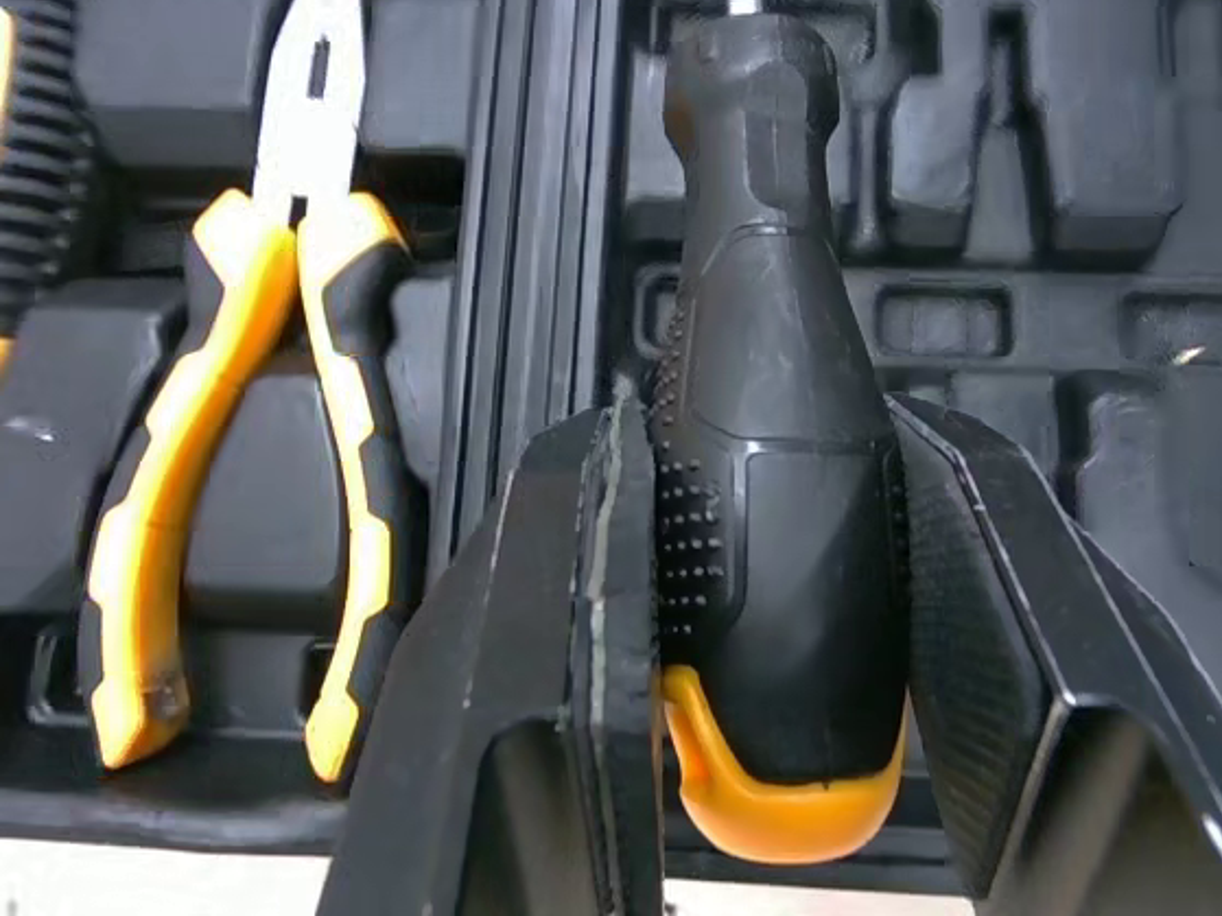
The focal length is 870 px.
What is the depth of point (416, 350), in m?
0.145
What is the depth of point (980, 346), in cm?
15.8
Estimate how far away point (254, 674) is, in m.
0.143
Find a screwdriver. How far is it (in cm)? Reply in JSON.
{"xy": [779, 479], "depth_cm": 7.7}
